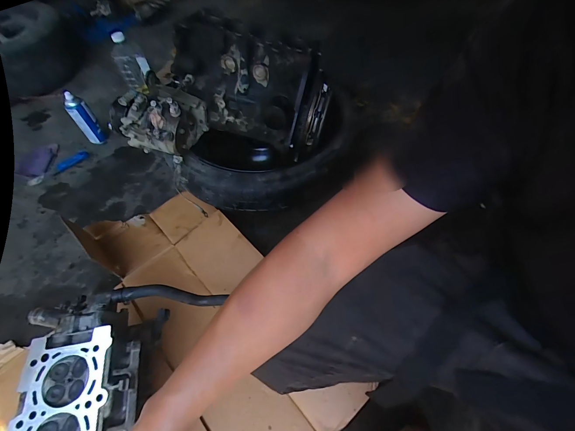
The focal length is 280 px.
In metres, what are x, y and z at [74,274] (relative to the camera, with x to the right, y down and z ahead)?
(-0.585, 0.163, 0.778)

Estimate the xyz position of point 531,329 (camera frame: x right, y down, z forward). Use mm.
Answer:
(278, 130, 322)

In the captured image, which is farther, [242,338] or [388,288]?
[388,288]

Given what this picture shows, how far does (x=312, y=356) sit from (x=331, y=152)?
56.3 centimetres

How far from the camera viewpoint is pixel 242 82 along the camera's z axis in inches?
30.62

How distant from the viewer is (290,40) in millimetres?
726

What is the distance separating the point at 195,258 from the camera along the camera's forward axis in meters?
0.761

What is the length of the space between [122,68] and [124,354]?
1.072 metres

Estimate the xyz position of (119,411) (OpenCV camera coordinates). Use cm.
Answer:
(-27.0, 31.5, 45.4)

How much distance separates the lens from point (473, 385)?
0.305 metres

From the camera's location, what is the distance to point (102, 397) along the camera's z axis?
0.444 metres

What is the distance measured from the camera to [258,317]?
0.885ft

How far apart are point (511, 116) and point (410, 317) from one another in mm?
267

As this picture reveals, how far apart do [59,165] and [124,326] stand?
2.459 feet

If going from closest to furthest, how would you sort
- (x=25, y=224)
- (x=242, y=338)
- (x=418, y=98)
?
(x=242, y=338)
(x=25, y=224)
(x=418, y=98)

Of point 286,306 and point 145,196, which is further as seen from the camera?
point 145,196

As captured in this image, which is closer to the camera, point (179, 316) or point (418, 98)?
point (179, 316)

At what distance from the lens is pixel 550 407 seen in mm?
269

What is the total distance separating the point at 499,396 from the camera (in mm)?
291

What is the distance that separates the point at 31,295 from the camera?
29.28 inches

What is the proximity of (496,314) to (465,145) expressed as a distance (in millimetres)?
244

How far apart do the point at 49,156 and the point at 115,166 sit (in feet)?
0.787

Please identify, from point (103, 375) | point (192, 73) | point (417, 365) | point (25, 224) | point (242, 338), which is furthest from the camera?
point (25, 224)
